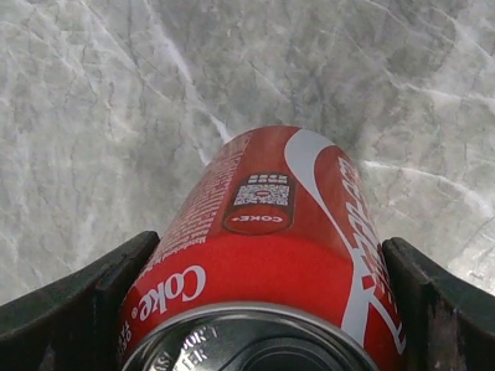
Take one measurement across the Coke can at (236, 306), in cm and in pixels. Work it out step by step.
True size ~ 5.9 cm
Endpoints: (122, 306), (396, 306)
Size in the image = 396 - 122 = 274 px
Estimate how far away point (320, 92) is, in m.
0.194
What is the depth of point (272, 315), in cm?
9.1
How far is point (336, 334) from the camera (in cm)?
9.0
